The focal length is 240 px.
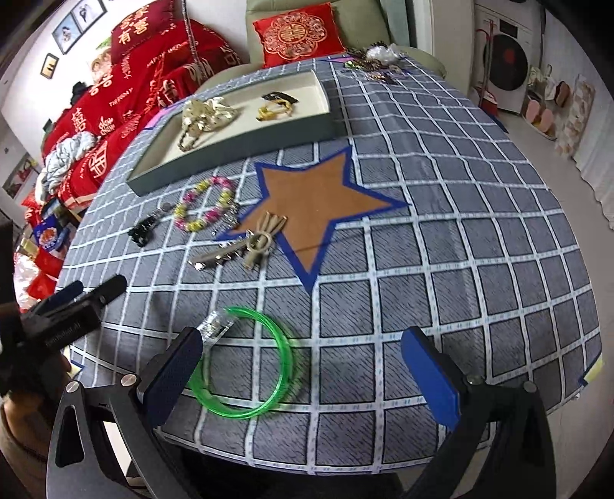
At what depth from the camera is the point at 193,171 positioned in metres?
0.26

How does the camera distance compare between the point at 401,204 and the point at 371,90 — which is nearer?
the point at 401,204

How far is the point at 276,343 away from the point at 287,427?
0.188 feet

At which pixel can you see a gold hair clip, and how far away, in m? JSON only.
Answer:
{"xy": [264, 234], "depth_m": 0.187}

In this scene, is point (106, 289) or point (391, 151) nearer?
point (106, 289)

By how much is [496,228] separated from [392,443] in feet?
0.59

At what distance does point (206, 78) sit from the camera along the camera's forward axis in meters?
0.87

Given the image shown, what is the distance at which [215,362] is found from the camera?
151 millimetres

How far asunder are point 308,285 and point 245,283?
0.160 ft

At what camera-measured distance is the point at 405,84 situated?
0.989 feet

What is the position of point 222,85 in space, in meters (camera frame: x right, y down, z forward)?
(-0.217, -0.494, 0.495)

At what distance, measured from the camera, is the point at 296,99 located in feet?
1.03

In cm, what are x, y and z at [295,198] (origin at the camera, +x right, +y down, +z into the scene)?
(-0.4, -5.7, 20.5)

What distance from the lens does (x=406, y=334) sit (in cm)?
10.4

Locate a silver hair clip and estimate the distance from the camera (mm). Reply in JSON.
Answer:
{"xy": [220, 255], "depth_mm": 185}

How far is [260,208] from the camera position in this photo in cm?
20.9

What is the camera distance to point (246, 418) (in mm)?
126

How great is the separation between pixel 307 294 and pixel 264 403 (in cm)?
7.8

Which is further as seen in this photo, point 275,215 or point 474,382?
point 275,215
